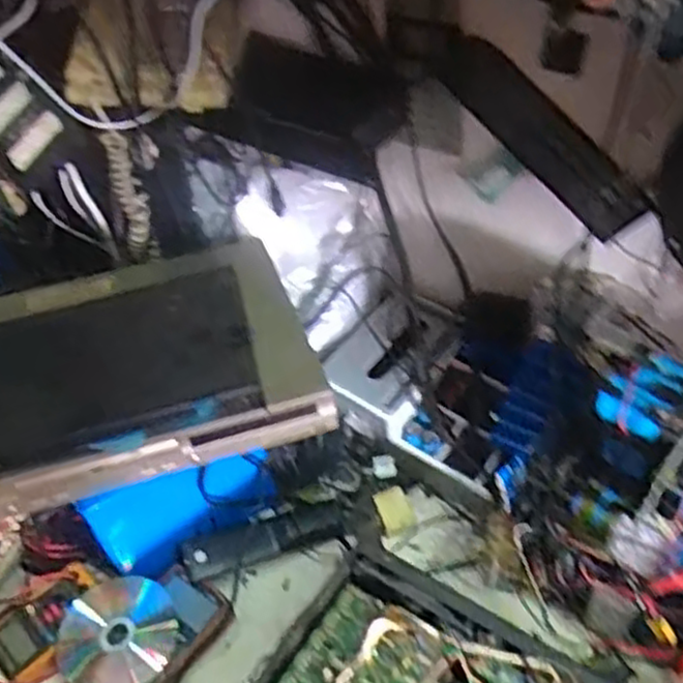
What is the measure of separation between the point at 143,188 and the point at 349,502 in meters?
0.401

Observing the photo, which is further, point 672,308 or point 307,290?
point 307,290

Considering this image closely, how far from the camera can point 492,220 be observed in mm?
798

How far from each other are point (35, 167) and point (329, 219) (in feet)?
1.051

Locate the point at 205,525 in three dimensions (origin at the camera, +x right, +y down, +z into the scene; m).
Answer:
(-0.139, 0.188, 0.788)

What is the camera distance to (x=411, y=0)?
67.9cm

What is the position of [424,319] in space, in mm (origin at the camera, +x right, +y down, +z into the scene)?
(96, -25, 882)

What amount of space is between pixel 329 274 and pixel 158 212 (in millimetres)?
196

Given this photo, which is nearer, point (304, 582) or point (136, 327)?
point (136, 327)

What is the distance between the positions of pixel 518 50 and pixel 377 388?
36.7 cm

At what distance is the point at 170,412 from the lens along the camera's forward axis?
62.2 centimetres

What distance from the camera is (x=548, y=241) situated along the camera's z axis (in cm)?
79.3

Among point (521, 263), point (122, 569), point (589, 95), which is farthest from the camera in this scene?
point (521, 263)

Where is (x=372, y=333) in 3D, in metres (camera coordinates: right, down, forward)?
(0.035, -0.009, 0.886)

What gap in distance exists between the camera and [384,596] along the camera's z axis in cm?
66.3

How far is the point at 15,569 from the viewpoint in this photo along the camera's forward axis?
2.731 feet

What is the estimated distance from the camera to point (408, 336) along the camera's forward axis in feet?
2.882

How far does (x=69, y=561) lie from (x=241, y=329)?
0.329 m

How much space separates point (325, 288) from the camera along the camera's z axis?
2.831 feet

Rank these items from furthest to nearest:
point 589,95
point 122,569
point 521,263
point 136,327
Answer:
point 521,263 → point 122,569 → point 136,327 → point 589,95

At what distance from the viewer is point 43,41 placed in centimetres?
83.9

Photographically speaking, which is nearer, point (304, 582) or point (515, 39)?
point (515, 39)

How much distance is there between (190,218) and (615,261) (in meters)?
0.440
